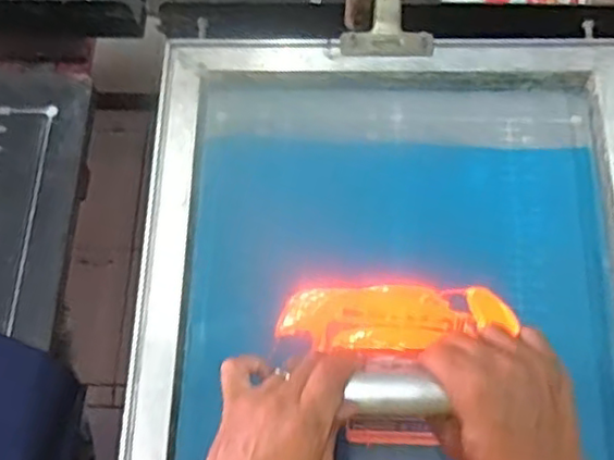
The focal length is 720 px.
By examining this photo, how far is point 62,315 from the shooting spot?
1.929ft

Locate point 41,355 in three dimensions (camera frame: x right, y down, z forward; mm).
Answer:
(-217, 103, 575)

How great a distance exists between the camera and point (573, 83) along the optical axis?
26.06 inches

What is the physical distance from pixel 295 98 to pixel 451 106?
139 millimetres

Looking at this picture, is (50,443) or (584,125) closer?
(50,443)

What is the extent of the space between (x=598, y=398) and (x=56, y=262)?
1.486 ft

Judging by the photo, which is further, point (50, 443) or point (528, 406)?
point (50, 443)

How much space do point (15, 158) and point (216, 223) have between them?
195mm

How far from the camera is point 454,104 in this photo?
660mm

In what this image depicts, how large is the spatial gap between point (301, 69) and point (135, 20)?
0.17 metres

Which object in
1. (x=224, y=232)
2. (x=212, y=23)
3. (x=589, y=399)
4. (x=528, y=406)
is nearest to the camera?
(x=528, y=406)

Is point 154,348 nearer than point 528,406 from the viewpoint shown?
No

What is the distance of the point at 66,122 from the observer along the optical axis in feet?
2.19

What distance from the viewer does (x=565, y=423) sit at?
0.41 metres

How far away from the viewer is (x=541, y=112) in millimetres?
653

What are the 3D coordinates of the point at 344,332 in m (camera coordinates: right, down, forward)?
(0.030, 0.083, 0.570)

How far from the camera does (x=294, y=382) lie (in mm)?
438

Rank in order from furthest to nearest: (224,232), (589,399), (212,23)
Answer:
1. (212,23)
2. (224,232)
3. (589,399)

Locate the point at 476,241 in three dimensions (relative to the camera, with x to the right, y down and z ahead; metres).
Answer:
(0.143, 0.011, 0.608)

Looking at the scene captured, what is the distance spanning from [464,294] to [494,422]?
0.18m

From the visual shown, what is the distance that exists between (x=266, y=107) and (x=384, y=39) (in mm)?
121

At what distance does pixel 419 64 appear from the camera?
662 millimetres

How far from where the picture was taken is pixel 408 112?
662mm
